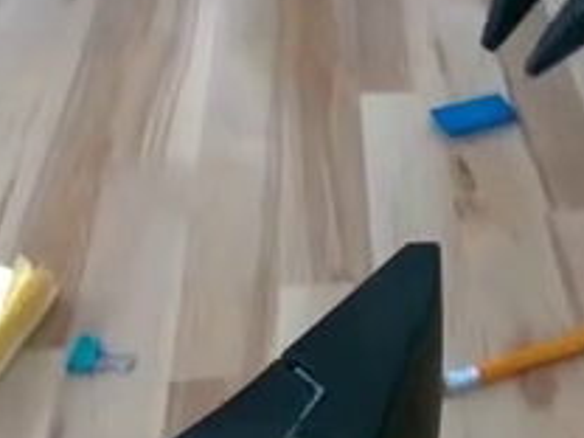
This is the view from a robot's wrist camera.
Prompt: From the camera's point of view, which is nearer: the spot at (x=304, y=388) or the spot at (x=122, y=178)?
a) the spot at (x=304, y=388) b) the spot at (x=122, y=178)
Response: a) the spot at (x=304, y=388)

Prompt: What distance separates the spot at (x=54, y=113) from the camera?
a) 79.4 inches b) 32.4 inches c) 50.7 inches d) 20.7 inches
Response: d) 20.7 inches

Prompt: Straight-line distance, the spot at (x=459, y=352) to the spot at (x=80, y=197)?
a) 16.6 inches b) 11.6 inches c) 8.1 inches d) 5.6 inches
Response: c) 8.1 inches

Prompt: Estimate depth: the spot at (x=80, y=197).
a) 33.5 inches b) 18.8 inches
Response: b) 18.8 inches

Prompt: Need the farther of the spot at (x=459, y=352) and the spot at (x=439, y=88) from the camera.
a) the spot at (x=439, y=88) b) the spot at (x=459, y=352)
Response: a) the spot at (x=439, y=88)

Prompt: How far are the spot at (x=574, y=251) and the spot at (x=122, y=178) from each other?
a) 9.2 inches b) 20.0 inches
Response: a) 9.2 inches

Prompt: Along the viewing direction, how far away is the spot at (x=574, y=251)?
a) 33.9 inches b) 17.3 inches
Response: b) 17.3 inches

